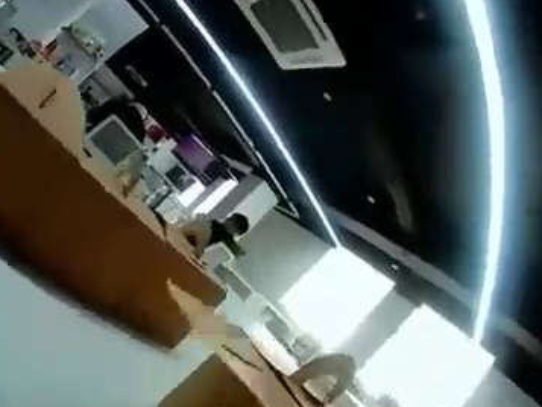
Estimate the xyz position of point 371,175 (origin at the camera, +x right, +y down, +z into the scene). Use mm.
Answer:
(1182, -362, 3682)

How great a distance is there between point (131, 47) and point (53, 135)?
631.9cm

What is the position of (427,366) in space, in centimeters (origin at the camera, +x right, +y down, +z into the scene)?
(224.7, 214.8, 366.6)

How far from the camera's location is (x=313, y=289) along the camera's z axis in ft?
16.674

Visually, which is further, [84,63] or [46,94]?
[84,63]

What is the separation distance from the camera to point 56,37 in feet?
8.894

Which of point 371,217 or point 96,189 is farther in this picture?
point 371,217

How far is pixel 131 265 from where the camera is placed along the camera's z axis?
0.238m

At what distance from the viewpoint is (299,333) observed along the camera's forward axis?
4505 millimetres

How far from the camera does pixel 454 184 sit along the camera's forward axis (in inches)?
105.25

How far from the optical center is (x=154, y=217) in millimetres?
269

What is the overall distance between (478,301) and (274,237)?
12.225ft

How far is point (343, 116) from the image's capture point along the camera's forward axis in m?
3.279

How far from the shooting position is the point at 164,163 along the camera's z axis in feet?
11.351

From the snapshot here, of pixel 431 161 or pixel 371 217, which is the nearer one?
pixel 431 161

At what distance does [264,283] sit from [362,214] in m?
2.029

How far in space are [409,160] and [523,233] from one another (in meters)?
1.324

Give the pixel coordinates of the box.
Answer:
(234, 391)
